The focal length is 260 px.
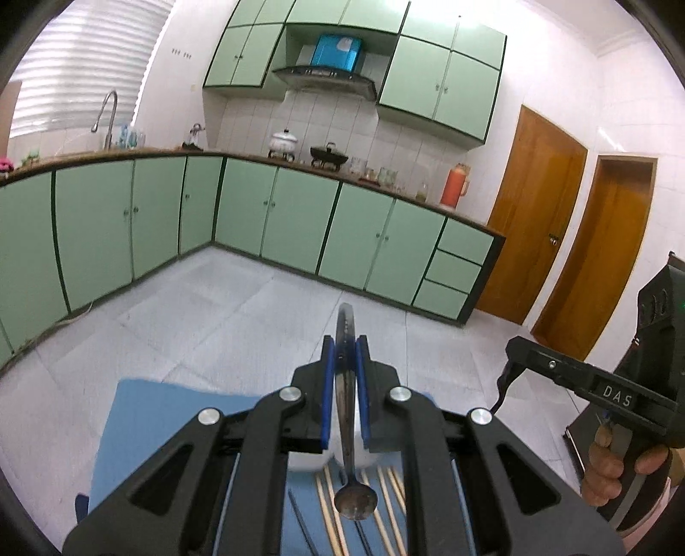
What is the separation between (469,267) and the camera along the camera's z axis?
1678mm

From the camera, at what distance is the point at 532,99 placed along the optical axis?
1492 millimetres

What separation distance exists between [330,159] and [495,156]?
1.42 meters

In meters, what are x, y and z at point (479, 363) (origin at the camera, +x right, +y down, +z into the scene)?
(0.889, 0.544, 1.510)

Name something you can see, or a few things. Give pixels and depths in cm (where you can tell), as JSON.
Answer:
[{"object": "metal spoon", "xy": [354, 501]}, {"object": "blue mat", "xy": [171, 411], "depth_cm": 28.3}]

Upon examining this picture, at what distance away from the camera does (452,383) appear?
1274mm

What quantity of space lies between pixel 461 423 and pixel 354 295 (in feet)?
6.03

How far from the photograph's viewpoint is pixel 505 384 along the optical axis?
164 millimetres

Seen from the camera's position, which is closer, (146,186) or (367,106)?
(146,186)

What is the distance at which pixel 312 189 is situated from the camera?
5.522ft

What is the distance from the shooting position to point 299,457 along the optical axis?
0.838ft

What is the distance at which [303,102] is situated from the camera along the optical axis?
1.92 m

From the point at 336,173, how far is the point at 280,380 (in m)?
1.37

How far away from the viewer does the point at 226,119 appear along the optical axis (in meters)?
2.06

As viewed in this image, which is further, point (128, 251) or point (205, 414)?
point (128, 251)

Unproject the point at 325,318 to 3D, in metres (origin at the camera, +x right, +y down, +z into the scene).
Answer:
(-0.111, 0.222, 1.537)

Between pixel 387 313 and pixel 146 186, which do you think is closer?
pixel 146 186

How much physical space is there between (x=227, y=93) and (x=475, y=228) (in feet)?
7.85
